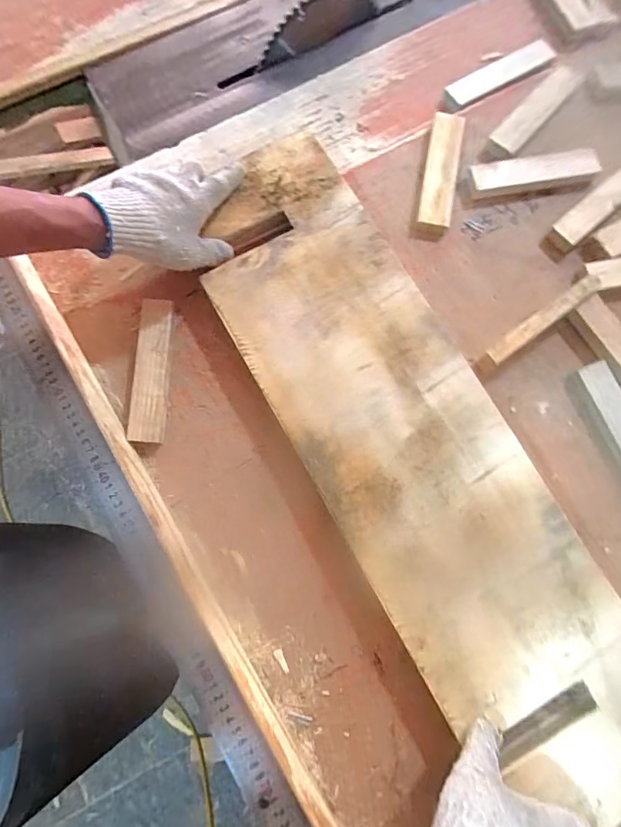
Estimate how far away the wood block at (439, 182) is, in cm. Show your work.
Edges: (450, 113), (428, 237)
Physical size ≈ 15.1 cm
Size in pixels = √((450 − 428)² + (237 − 113)²) = 126 px
Focal length ≈ 440 px
Depth = focal length × physical size ÷ size in pixels = 440 × 15.1 ÷ 126 = 52.7 cm
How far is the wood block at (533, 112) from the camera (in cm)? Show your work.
Edges: (574, 70), (488, 159)
Physical size ≈ 15.4 cm
Size in pixels = √((574 − 488)² + (159 − 70)²) = 124 px
Depth = focal length × physical size ÷ size in pixels = 440 × 15.4 ÷ 124 = 54.6 cm
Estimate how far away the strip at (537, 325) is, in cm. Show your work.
Edges: (477, 370), (597, 279)
Physical size ≈ 16.5 cm
Size in pixels = √((597 − 477)² + (370 − 279)²) = 151 px
Depth = focal length × physical size ÷ size in pixels = 440 × 16.5 ÷ 151 = 48.1 cm
